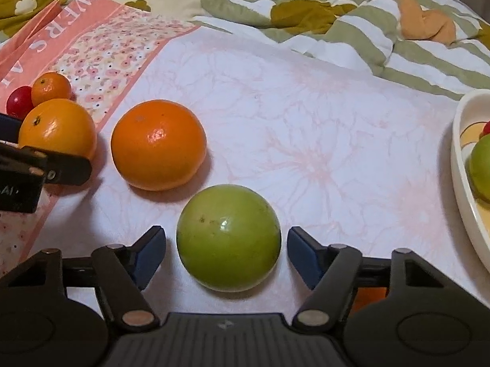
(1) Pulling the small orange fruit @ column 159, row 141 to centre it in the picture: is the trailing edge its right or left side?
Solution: left
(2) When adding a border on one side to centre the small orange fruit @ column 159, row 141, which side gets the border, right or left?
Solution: left
